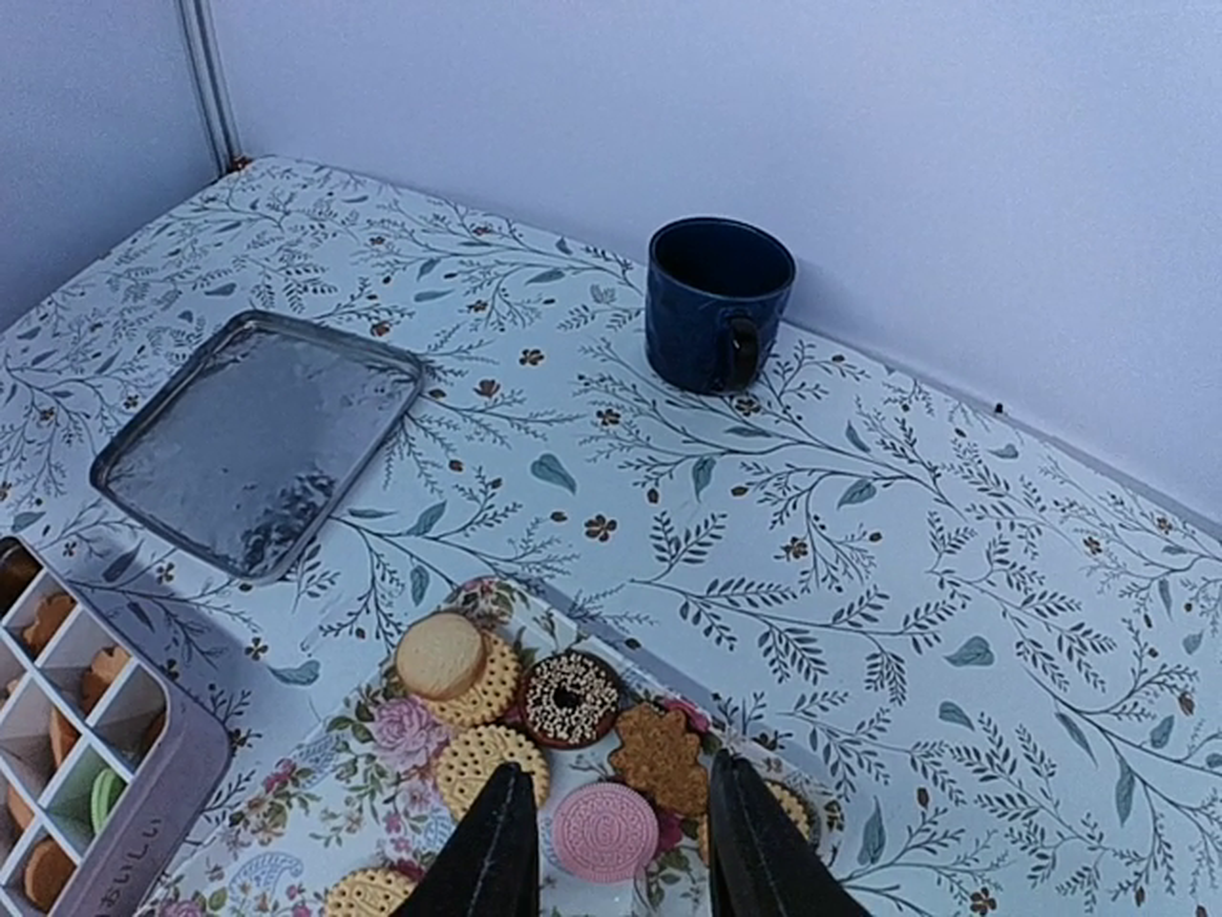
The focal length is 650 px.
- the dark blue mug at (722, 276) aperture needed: 8 centimetres
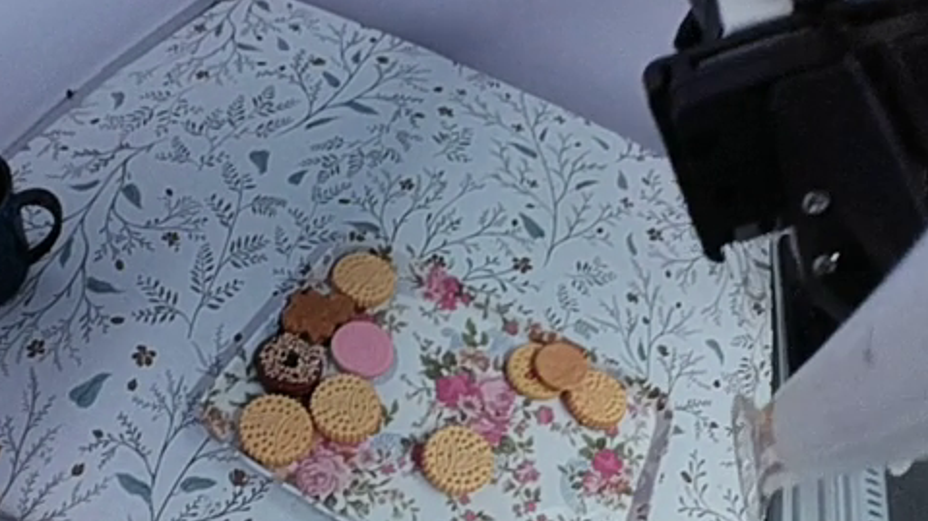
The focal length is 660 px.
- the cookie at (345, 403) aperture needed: 5 centimetres
